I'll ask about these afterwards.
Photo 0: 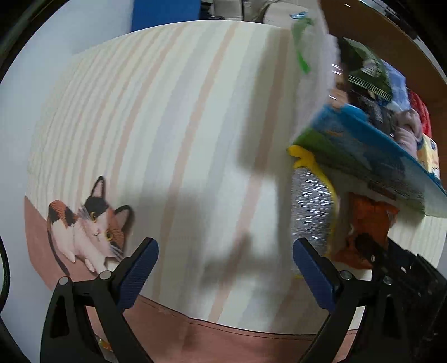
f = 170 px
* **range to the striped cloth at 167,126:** 0.220 metres
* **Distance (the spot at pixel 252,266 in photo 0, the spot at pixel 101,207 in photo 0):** 0.240 metres
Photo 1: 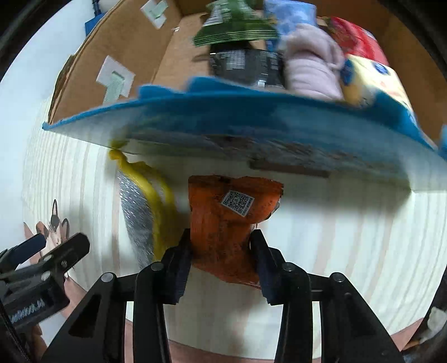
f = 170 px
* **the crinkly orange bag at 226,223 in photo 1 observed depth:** 0.096 metres
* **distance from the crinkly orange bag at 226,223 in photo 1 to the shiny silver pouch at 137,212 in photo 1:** 0.077 metres
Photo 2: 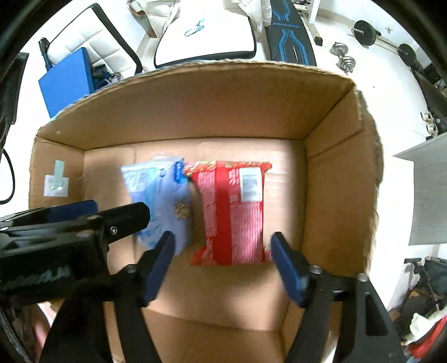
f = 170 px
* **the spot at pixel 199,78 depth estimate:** 0.084 metres
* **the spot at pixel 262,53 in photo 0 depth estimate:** 0.213 metres
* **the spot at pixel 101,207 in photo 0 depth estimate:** 0.220 metres
